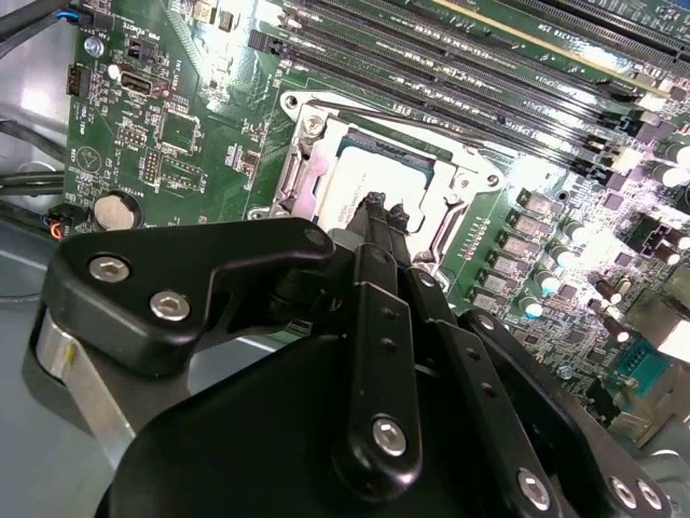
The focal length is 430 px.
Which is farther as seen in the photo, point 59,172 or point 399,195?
point 59,172

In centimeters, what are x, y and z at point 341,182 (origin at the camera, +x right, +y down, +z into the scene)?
(-0.1, -3.2, 18.7)

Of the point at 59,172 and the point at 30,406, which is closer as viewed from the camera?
the point at 30,406

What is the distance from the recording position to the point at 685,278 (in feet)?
0.621

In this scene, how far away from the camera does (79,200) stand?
0.692 ft

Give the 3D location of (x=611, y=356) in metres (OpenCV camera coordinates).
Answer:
(0.138, 0.051, 0.217)

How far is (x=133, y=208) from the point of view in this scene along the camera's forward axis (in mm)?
205

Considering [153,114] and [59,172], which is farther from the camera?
[59,172]

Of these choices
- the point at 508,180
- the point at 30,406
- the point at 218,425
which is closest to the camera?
the point at 218,425

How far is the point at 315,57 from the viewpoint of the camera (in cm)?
17.3

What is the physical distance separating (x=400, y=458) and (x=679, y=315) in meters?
0.179

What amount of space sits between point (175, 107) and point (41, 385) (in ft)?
0.472

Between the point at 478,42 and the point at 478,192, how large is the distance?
0.061 metres

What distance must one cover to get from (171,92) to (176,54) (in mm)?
16

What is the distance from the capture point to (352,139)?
0.183 meters

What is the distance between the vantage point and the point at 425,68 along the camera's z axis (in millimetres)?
171

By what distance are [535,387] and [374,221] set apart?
72 mm

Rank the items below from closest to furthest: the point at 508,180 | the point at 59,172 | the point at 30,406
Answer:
the point at 30,406
the point at 508,180
the point at 59,172

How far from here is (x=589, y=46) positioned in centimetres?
16.3

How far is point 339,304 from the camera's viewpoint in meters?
0.105

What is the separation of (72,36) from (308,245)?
175 millimetres

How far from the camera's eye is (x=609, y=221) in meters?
0.191

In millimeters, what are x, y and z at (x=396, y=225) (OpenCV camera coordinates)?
(19, -11, 153)
